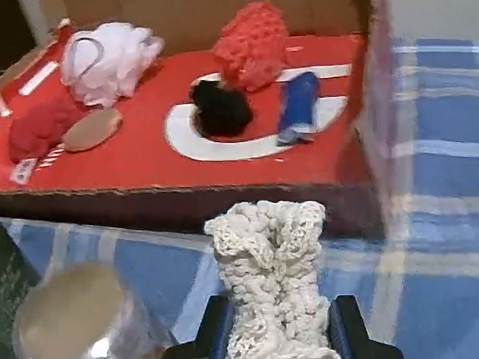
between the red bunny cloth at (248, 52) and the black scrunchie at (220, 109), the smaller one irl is the black scrunchie.
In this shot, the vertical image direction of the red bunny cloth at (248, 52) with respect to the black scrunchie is up.
